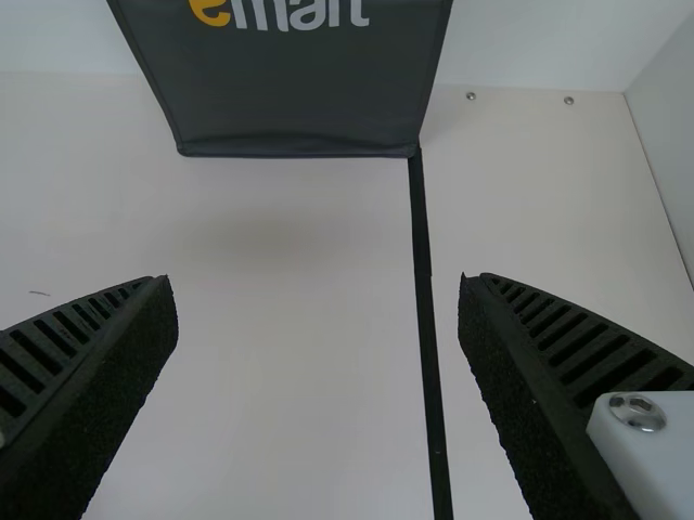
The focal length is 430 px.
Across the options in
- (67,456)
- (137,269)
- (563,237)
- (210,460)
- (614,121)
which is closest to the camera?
(67,456)

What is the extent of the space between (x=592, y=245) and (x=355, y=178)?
0.293 metres

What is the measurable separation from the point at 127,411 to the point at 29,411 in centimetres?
2.4

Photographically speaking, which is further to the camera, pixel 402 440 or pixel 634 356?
pixel 402 440

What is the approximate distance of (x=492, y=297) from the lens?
0.101 metres

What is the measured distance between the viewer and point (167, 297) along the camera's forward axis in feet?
0.368

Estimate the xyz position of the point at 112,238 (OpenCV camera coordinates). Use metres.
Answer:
(-0.263, -0.023, 0.473)

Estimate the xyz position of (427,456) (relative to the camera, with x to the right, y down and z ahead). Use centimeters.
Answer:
(7.4, 18.3, 39.4)

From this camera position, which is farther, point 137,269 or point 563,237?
point 563,237

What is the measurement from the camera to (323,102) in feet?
1.478

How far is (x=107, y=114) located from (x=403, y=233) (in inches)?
16.24

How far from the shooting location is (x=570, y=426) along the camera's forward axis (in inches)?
2.62

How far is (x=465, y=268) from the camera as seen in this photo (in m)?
0.478

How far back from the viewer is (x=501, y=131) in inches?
22.29

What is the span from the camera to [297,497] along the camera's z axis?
1.229ft

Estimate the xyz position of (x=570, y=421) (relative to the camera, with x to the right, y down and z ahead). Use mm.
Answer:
(36, 26, 67)

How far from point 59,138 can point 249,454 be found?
0.452 meters

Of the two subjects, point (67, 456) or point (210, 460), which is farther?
point (210, 460)

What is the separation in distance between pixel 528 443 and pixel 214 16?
1.292ft

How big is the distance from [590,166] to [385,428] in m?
0.423

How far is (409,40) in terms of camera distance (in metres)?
0.386

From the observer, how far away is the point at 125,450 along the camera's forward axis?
38.4 cm

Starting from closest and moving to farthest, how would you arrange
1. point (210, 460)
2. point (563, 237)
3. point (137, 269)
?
point (210, 460)
point (137, 269)
point (563, 237)
